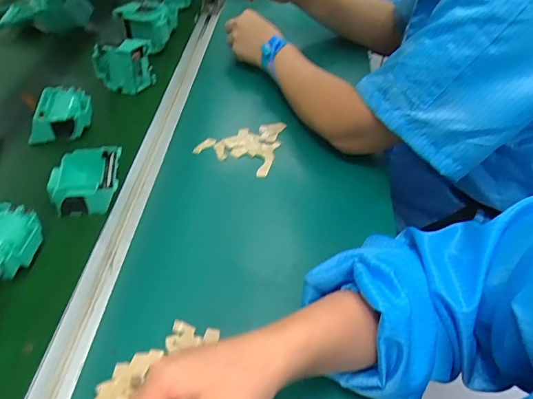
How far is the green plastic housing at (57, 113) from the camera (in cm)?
58.0
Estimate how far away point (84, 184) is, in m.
0.478
